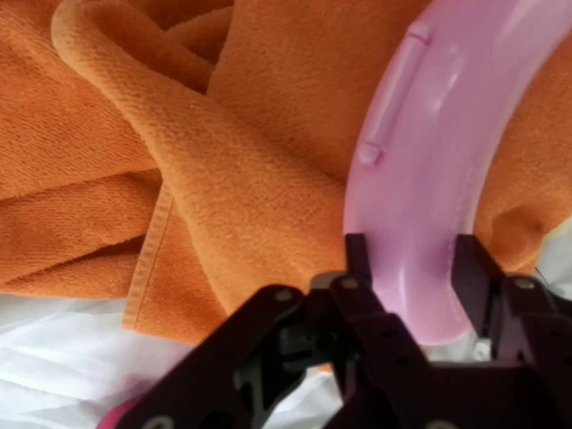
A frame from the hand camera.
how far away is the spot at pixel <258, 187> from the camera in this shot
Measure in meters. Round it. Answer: 0.18 m
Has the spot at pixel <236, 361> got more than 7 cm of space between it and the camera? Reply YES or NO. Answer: YES
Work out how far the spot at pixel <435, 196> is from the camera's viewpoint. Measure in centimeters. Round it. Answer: 15 cm
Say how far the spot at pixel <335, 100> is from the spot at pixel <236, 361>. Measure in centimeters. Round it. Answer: 12 cm
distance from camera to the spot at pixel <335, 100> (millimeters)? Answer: 177 mm
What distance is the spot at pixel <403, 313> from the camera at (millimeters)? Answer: 169 mm
